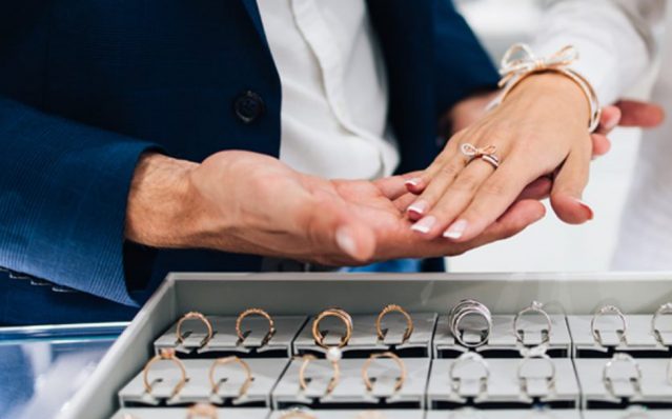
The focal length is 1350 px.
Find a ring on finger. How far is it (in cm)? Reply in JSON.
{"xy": [481, 154], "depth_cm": 72.6}
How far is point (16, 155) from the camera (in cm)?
67.8
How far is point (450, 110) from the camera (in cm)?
95.7
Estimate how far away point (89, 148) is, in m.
0.675
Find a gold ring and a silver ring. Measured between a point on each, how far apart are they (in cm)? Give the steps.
Gold ring: pixel (164, 358), depth ≈ 61.1 cm
Silver ring: pixel (466, 312), depth ≈ 62.6 cm
Gap in the image plane ≈ 14.0 cm
Depth gap = 62.6 − 61.1 = 1.5 cm
Distance = √(gap in the image plane² + depth gap²) = √(14.0² + 1.5²) = 14.1 cm
